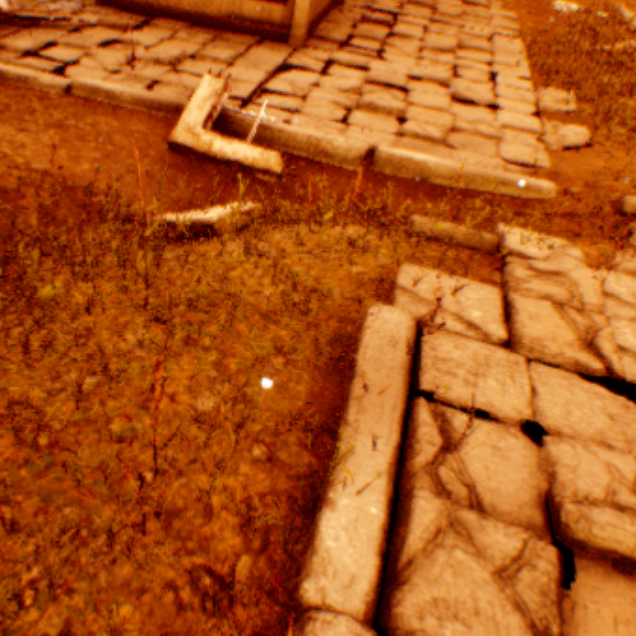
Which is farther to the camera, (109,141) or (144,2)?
(144,2)

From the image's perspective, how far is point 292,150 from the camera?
9.32 metres

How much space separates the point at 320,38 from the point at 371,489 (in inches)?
519

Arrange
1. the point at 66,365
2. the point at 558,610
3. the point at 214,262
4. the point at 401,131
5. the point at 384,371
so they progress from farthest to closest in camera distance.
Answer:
the point at 401,131
the point at 214,262
the point at 384,371
the point at 66,365
the point at 558,610

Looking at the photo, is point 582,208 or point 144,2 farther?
point 144,2

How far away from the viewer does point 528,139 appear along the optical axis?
446 inches

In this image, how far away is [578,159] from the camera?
35.1ft

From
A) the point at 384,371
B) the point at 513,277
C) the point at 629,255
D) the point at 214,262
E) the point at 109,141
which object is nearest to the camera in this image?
the point at 384,371

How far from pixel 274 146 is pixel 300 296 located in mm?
4961

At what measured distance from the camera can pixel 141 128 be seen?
29.4ft

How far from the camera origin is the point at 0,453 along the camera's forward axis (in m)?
3.23

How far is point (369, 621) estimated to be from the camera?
2.87 meters

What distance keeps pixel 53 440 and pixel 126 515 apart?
689mm

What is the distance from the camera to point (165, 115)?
9468mm

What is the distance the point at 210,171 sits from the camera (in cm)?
842

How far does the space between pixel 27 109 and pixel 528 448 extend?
8.49 meters

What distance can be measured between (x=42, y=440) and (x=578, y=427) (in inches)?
138

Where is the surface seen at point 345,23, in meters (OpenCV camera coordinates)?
(0.54, -7.38, 15.79)

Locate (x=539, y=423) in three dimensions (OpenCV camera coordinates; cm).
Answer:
(143, 71, 427)

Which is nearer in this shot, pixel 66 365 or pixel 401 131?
pixel 66 365

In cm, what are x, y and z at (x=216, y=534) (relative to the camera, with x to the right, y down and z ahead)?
(-57, 120, 320)

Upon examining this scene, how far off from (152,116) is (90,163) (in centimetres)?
211

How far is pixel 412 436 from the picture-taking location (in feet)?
12.7
